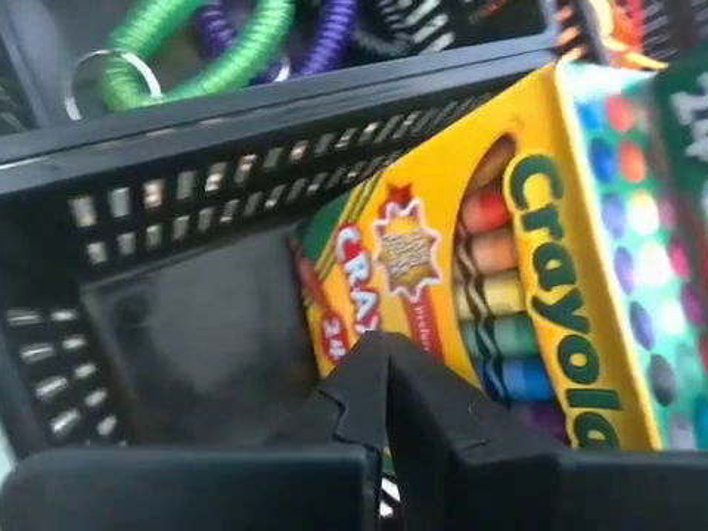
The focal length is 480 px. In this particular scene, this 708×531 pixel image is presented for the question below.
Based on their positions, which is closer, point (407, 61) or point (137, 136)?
point (137, 136)

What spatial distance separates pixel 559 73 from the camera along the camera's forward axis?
0.215 ft

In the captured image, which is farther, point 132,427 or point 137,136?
point 132,427

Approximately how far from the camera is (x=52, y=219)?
0.286ft

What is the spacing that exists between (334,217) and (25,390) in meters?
0.074

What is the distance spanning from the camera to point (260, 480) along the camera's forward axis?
1.39 inches

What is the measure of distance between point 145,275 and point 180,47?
71 mm

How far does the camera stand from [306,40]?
0.156 m

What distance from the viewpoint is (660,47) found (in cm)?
21.9

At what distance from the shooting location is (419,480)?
2.92 inches

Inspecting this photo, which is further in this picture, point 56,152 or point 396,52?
point 396,52

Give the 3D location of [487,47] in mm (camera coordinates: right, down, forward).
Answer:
(35, -57, 125)

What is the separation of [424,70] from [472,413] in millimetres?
83

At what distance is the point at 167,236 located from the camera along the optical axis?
0.401 feet

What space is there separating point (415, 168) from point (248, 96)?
0.118ft

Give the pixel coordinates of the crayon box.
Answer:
(525,266)

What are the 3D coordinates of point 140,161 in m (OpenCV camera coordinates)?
(-0.038, -0.018, 0.084)

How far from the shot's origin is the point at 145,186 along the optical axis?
0.305 ft
